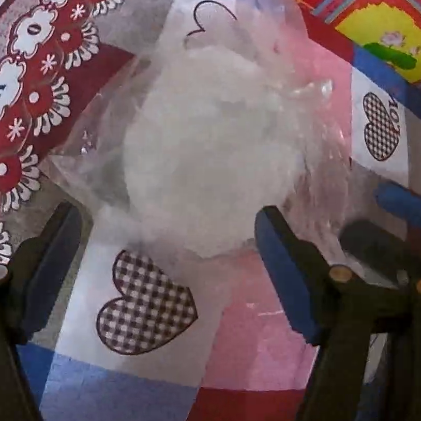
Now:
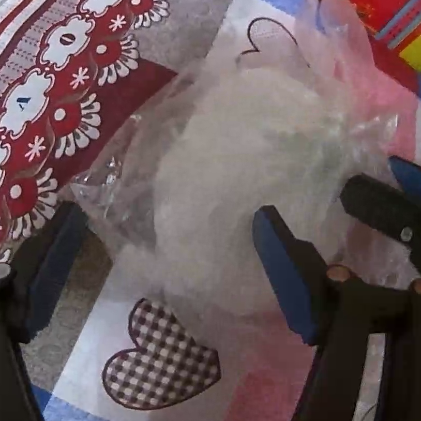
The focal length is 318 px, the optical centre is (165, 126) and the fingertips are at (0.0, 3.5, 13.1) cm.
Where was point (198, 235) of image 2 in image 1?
[163, 191]
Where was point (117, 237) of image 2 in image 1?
[96, 199]
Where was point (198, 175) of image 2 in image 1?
[158, 140]
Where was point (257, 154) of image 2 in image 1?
[207, 119]
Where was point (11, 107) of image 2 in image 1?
out of view
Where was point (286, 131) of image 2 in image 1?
[233, 99]
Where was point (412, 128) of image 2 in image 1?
[348, 92]
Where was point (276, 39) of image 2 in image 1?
[220, 19]
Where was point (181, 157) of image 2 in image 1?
[143, 127]
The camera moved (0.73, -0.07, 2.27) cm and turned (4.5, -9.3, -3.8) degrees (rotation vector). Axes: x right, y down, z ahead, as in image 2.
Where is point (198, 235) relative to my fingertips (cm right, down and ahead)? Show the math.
Match in image 1: (163, 191)
Lens distortion: too large to triangulate
Estimated depth ≈ 12.2 cm
Right of the camera ≈ 1.3 cm
Down from the camera ≈ 4.4 cm
From the fingertips = (right, down, depth) − fingertips = (1.3, 4.4, 12.2) − (0.0, 3.5, 13.1) = (1.3, 0.9, -0.9) cm
Would closing now pinch that exact spot? yes
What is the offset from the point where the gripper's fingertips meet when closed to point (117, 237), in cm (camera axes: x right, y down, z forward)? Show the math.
Match in image 1: (96, 199)
Lens distortion: small
Corrected for the turn = (96, 199) rotated by (-4.5, 9.3, 3.8) degrees = (142, 221)
Disparity in x = 142 − 117 = 25 px
Pixels from centre = 142 − 165 = -23 px
Depth = (focal length × move right − pixels from centre × move ahead) / disparity = (318 × 0.73 − (-23) × 2.27) / 25 = (232.14 − (-52.21)) / 25 = 284.35 / 25 = 11.4 cm
Right of the camera ≈ -1.8 cm
Down from the camera ≈ 4.2 cm
From the fingertips = (right, down, depth) − fingertips = (-1.8, 4.2, 11.4) − (0.0, 3.5, 13.1) = (-1.8, 0.7, -1.7) cm
Would closing now pinch that exact spot? yes
